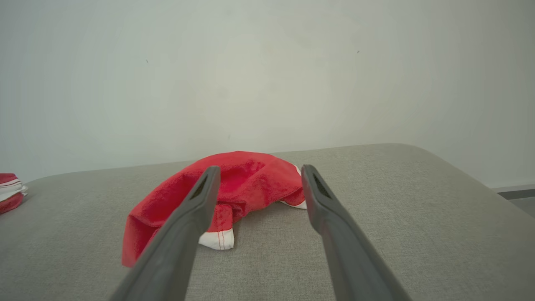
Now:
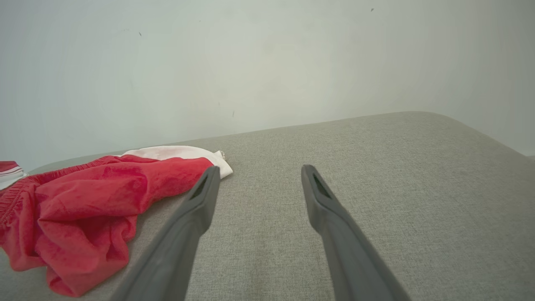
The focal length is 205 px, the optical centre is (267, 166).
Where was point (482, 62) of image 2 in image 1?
[458, 100]
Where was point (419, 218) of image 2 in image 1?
[388, 244]
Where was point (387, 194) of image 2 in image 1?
[362, 222]
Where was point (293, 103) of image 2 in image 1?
[285, 130]
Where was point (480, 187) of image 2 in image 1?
[445, 217]
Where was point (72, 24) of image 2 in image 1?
[84, 49]
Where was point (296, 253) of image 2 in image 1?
[278, 274]
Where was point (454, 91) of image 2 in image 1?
[433, 125]
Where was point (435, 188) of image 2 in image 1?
[405, 218]
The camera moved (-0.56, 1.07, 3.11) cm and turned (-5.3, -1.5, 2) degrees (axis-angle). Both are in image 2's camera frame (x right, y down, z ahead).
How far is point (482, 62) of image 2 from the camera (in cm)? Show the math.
In image 1: (458, 100)
Lens distortion: too large to triangulate
Depth ~ 49.9 cm
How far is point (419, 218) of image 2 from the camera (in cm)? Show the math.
In image 1: (388, 244)
Lens distortion: small
Corrected for the turn = (388, 244) rotated by (5.3, 1.5, -2) degrees = (394, 220)
Disparity in x = 394 - 419 = -25 px
Pixels from centre = 394 - 267 = 127 px
Depth = (focal length * move right - pixels from centre * move ahead) / disparity = (205 * (-0.56) - 127 * 3.11) / (-25) = (-114.8 - 394.97) / (-25) = -509.77 / (-25) = 20.4 cm
